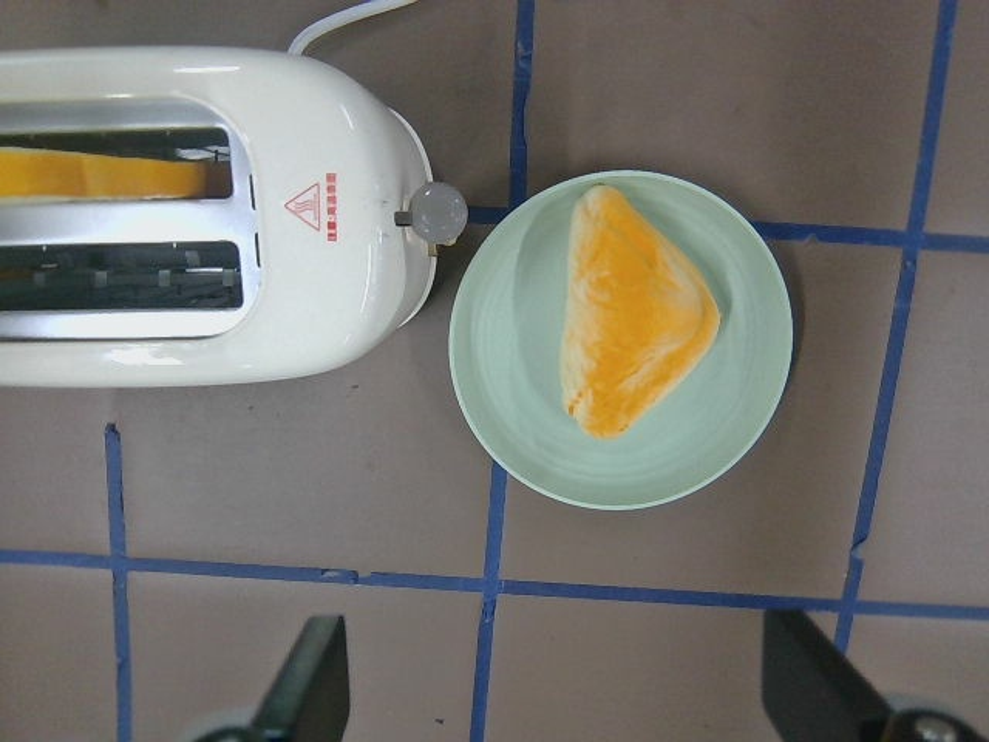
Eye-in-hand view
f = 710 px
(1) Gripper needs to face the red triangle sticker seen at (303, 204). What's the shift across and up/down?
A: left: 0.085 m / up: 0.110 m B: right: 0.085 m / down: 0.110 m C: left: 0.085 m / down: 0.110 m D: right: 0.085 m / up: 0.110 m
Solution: A
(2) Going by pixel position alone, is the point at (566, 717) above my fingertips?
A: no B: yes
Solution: A
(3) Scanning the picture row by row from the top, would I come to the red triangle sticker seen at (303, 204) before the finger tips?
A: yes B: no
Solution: A
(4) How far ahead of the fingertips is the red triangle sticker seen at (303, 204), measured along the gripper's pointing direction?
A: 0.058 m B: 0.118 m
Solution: B
